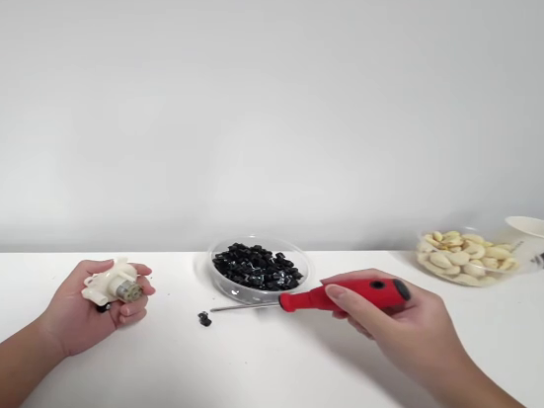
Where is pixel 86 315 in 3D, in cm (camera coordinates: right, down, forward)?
(-19.4, 16.4, 29.1)

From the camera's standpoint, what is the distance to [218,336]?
14.50 inches

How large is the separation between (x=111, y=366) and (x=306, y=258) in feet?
0.980

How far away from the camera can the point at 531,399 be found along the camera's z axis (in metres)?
0.484

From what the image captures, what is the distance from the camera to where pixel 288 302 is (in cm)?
35.8

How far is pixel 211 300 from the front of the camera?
16.48 inches

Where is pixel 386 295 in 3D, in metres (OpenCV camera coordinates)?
(0.092, 0.109, 0.327)

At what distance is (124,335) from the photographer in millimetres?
328

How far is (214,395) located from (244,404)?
0.096 ft

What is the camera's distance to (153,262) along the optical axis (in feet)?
1.518

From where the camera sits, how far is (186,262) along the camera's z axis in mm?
479

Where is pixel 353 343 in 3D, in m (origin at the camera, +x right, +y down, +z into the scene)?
(0.085, 0.216, 0.415)

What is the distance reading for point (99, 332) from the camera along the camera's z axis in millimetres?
309

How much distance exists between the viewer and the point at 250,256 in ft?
1.524
